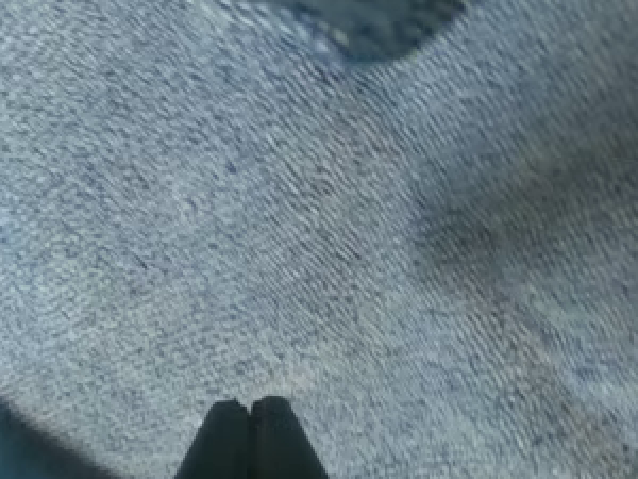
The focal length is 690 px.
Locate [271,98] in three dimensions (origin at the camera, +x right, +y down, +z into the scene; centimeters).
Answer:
(-0.8, -2.3, 11.3)

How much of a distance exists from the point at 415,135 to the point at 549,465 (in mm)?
74

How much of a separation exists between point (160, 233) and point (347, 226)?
38 millimetres

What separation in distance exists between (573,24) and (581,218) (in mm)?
31

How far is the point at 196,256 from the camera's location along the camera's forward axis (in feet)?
0.446

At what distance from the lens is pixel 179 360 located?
0.153 m

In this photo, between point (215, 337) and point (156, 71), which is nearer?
point (156, 71)

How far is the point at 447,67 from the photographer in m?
0.104

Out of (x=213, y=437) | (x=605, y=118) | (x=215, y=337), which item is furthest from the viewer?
(x=215, y=337)

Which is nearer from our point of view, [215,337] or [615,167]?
[615,167]

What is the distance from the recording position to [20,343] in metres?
0.164

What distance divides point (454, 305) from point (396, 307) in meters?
0.010

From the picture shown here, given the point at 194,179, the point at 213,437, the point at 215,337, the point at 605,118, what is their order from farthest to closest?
the point at 215,337 → the point at 194,179 → the point at 605,118 → the point at 213,437

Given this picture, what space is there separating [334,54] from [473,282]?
0.047 meters

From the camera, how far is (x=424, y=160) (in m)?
0.114

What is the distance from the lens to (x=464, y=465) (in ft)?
0.485

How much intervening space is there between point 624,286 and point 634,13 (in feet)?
0.146

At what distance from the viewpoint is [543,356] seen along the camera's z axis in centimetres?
13.0

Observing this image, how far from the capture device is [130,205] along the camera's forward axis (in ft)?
0.435

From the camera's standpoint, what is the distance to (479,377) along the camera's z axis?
0.443 feet

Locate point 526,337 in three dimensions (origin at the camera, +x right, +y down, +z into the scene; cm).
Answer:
(3.6, 1.7, 12.8)

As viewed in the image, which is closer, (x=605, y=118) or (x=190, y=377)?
(x=605, y=118)

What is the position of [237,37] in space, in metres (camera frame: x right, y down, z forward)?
(-0.013, -0.032, 0.108)
